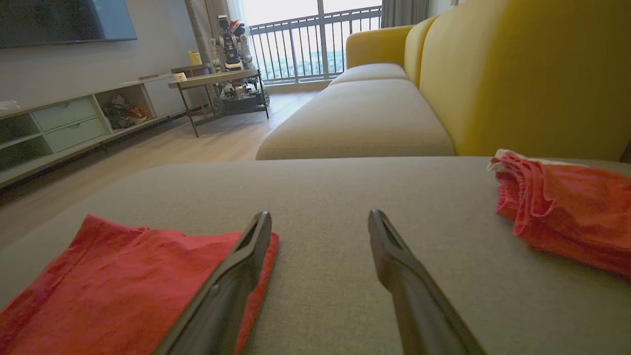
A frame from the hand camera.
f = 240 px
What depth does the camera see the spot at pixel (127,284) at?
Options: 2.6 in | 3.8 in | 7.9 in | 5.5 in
7.9 in

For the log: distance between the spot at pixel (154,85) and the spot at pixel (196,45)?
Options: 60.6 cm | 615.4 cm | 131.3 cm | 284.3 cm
131.3 cm

